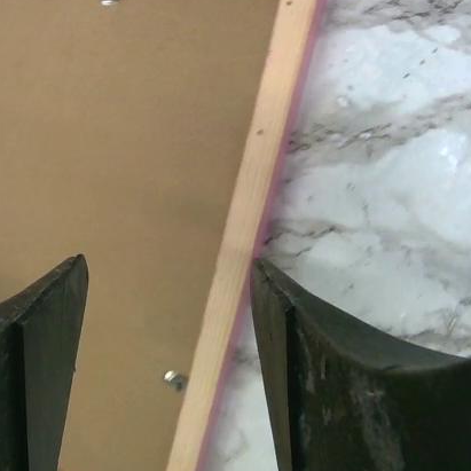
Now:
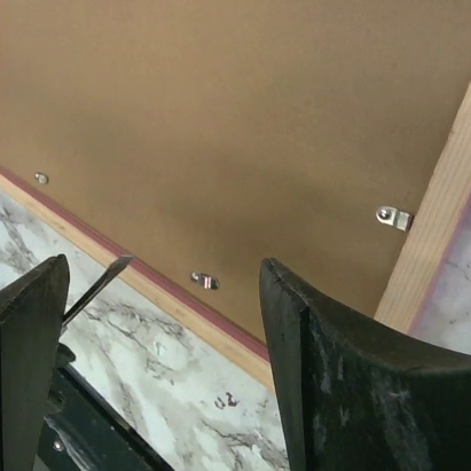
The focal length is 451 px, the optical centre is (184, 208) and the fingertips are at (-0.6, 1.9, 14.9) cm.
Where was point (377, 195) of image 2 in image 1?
[161, 363]
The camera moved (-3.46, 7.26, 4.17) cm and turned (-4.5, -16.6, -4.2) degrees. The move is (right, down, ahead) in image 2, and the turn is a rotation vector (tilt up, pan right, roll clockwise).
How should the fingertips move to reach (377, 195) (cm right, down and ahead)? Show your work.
Same point in image 1: (161, 363)
Lens distortion: small
Corrected for the turn = (161, 363) rotated by (4.5, 16.6, 4.2) degrees = (282, 330)
Disparity in y = 330 − 195 = 135 px
Pixels from centre = 330 − 208 = 122 px
Depth = (focal length × move down − pixels from centre × move ahead) ÷ disparity = (451 × 7.26 − 122 × 4.17) ÷ 135 = (3274.26 − 508.74) ÷ 135 = 2765.52 ÷ 135 = 20.5 cm
Right of the camera = (x − centre x) × depth ÷ focal length = (377 − 184) × 20.5 ÷ 451 = 8.8 cm
Down from the camera = (y − centre y) × depth ÷ focal length = (195 − 208) × 20.5 ÷ 451 = -0.6 cm
From the fingertips = (right, down, depth) − fingertips = (8.8, -0.6, 20.5) − (-0.6, 1.9, 14.9) = (9.4, -2.5, 5.6) cm
Between the fingers? no
